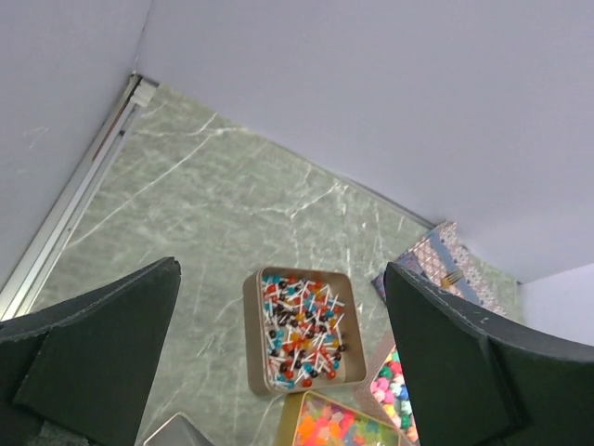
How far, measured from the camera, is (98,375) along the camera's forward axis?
9.0 cm

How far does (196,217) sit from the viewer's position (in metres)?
0.60

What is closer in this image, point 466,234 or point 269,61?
point 269,61

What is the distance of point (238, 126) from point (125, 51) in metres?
0.25

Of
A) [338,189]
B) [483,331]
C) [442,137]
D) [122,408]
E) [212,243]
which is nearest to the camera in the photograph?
[483,331]

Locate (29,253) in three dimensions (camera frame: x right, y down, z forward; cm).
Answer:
(-34.5, 3.6, 46.5)

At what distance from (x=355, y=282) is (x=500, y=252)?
54.4 centimetres

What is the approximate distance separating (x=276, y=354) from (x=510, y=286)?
2.707ft

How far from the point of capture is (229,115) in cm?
73.3

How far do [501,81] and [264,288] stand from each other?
0.53 metres

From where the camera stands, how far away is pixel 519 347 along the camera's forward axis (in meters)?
0.07

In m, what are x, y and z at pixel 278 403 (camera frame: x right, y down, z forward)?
(-0.025, 0.266, 0.540)

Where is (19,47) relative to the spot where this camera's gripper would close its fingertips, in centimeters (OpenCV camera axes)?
(-17.2, -13.2, 8.2)

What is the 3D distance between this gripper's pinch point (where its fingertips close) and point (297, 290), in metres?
0.49

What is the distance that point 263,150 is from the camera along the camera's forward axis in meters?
0.75

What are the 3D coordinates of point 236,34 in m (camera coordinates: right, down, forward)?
(-0.098, -0.312, 0.591)

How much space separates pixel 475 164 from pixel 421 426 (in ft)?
2.55

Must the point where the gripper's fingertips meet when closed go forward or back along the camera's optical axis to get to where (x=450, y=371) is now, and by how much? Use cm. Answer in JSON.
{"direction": "back", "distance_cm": 6.3}

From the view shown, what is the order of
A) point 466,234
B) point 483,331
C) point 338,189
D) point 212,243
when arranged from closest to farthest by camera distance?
point 483,331 → point 212,243 → point 338,189 → point 466,234

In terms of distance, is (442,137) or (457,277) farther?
(457,277)

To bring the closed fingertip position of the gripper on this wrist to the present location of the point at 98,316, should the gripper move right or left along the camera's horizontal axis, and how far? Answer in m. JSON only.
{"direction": "left", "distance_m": 0.043}

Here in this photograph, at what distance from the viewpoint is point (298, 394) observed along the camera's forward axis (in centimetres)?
52.5

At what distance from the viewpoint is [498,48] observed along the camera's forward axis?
0.56 metres

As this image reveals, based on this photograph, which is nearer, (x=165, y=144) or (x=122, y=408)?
(x=122, y=408)

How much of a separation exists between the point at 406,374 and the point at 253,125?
689mm

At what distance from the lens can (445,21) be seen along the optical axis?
0.54 meters

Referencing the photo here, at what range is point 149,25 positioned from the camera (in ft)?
1.94
